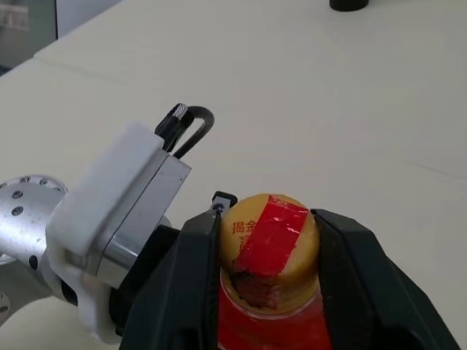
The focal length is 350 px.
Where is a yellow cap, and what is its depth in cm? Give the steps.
Location: (268, 235)
Edge pixels: (269, 194), (269, 314)
Size in the image = 314 − 194 = 120 px
Actual size ≈ 3.2 cm
Depth = focal length × actual size / size in the image = 350 × 3.2 / 120 = 9.3 cm
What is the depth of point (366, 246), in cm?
7.2
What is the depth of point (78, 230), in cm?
10.7
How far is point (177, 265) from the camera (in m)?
0.068
